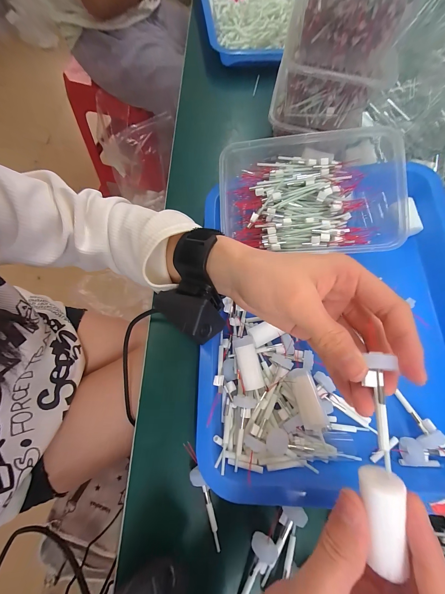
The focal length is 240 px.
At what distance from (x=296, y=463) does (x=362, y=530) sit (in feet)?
0.311

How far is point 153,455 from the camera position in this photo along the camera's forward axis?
0.219m

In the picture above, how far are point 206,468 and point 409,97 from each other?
21.74 inches

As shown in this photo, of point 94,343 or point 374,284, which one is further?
point 94,343

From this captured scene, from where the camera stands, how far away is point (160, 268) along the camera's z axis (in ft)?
0.731

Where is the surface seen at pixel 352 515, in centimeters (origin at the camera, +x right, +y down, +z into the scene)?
(6.5, 10.8, 11.8)

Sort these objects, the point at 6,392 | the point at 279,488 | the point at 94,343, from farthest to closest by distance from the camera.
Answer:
the point at 94,343, the point at 6,392, the point at 279,488

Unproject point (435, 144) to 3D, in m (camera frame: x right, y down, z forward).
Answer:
(0.309, -0.221, 0.344)

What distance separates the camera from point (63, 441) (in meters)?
0.311

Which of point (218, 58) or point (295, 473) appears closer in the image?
point (295, 473)

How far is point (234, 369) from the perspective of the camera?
9.33 inches

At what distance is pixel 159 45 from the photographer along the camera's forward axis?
2.139ft

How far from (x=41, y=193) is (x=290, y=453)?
32.8 cm

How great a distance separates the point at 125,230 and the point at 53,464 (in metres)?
0.326

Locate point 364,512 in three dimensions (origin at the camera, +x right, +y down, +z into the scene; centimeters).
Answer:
(6.9, 10.5, 11.5)

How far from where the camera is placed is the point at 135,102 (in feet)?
2.472

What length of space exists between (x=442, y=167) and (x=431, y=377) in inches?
10.74

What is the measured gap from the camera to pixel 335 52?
25.9 centimetres

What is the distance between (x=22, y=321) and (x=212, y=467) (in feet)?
0.818

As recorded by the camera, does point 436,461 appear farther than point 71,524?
No

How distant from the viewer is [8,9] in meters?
1.395

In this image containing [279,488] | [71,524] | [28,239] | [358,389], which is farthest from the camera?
[71,524]

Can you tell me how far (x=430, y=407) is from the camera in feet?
0.748
